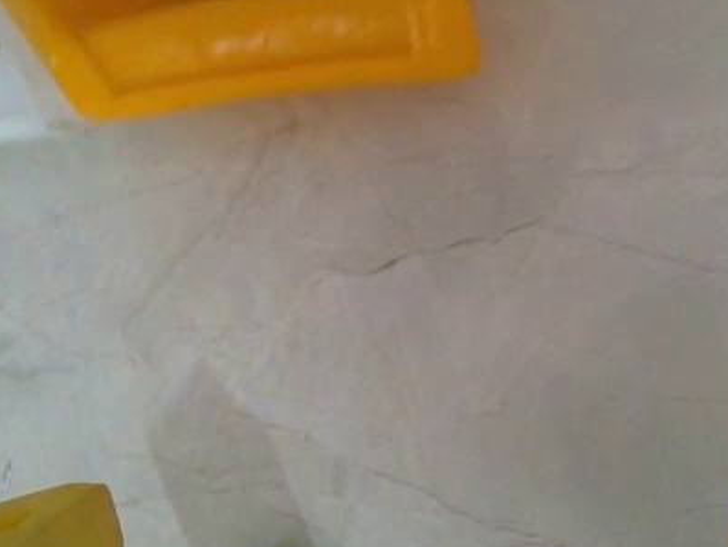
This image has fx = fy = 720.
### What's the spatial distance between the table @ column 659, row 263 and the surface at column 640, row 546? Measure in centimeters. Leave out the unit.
7.2

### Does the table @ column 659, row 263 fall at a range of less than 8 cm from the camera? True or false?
False.

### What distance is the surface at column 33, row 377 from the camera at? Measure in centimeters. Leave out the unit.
26.0

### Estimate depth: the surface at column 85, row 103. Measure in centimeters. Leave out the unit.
20.6

